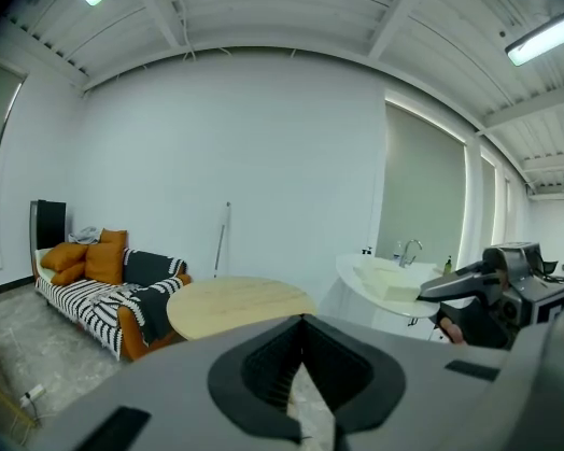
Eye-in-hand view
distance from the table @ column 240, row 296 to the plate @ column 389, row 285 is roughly 0.63 m
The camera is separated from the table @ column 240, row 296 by 0.65 m.
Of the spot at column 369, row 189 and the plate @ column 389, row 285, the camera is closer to the plate @ column 389, row 285.
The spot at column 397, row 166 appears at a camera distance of 1.26 m.
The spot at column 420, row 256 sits 1.25 m from the camera.
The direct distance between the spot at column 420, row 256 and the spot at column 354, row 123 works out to 1.42 m.
